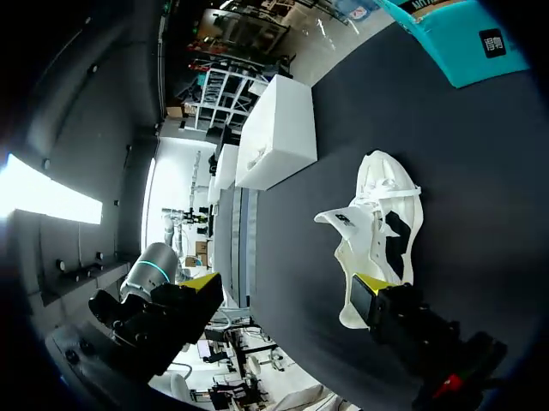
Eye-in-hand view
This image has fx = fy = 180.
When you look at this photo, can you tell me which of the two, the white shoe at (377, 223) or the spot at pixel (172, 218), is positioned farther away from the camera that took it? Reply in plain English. The spot at pixel (172, 218) lies farther out.
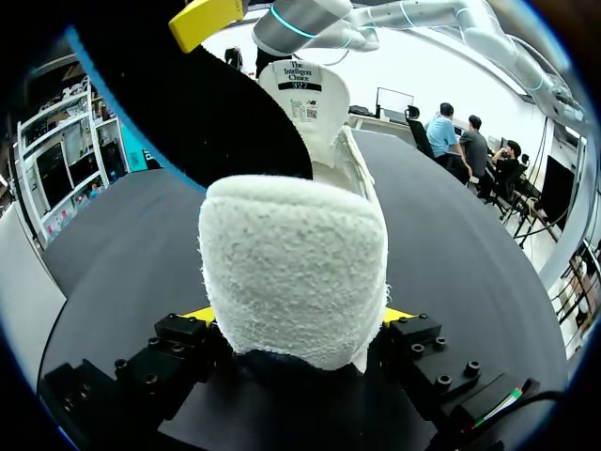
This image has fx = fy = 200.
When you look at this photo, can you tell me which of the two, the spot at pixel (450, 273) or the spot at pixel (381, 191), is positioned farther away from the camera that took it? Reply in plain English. The spot at pixel (381, 191) lies farther out.
